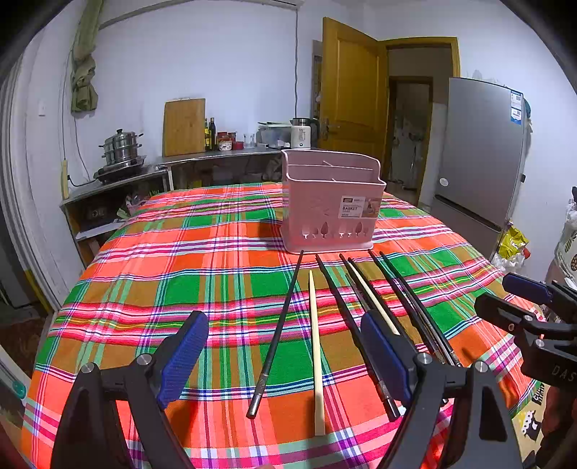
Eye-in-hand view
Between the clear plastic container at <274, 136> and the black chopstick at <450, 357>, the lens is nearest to the black chopstick.
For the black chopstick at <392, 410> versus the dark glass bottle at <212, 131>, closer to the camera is the black chopstick.
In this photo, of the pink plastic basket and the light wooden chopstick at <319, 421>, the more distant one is the pink plastic basket.
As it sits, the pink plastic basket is 12 cm tall.
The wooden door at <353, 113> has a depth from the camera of 157 cm.
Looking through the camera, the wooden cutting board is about 134 cm away.
